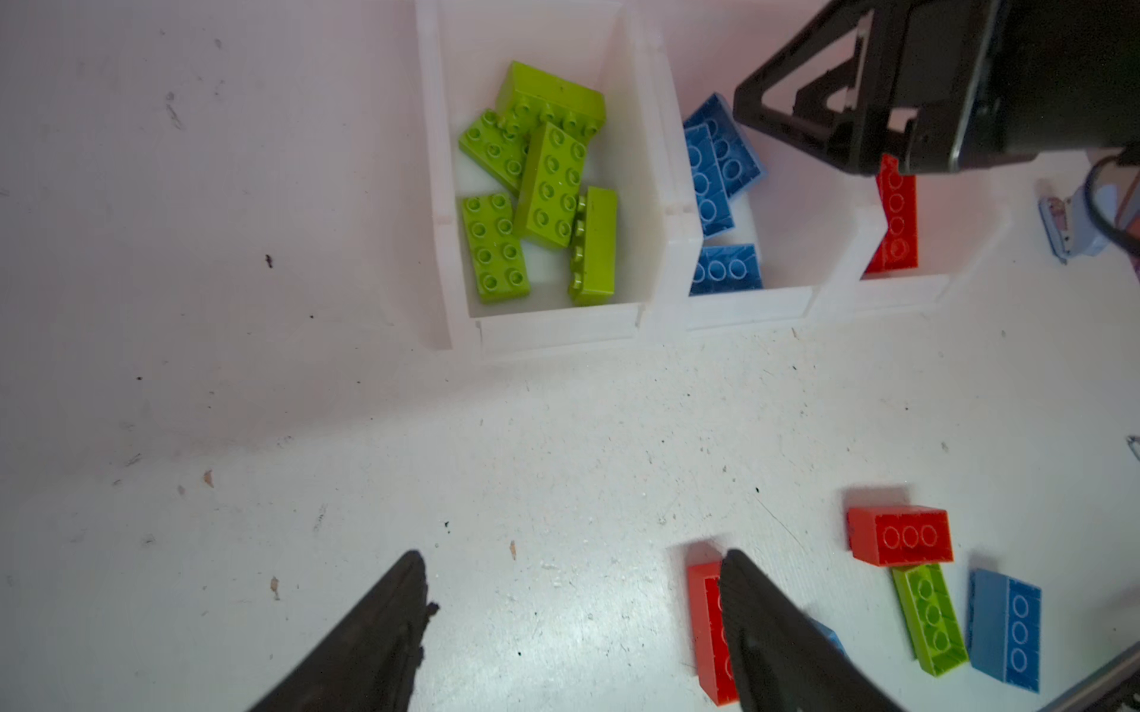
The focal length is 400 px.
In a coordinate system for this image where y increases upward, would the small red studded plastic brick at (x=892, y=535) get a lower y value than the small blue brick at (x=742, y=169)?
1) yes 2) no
1) yes
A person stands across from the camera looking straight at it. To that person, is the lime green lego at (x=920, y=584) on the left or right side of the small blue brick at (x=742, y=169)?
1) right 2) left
2) left
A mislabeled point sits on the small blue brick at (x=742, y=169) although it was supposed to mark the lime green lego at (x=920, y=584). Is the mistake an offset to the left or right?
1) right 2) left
2) left
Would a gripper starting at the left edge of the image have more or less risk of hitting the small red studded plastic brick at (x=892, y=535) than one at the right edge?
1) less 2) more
1) less
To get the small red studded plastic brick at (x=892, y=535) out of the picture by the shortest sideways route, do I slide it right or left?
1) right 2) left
1) right
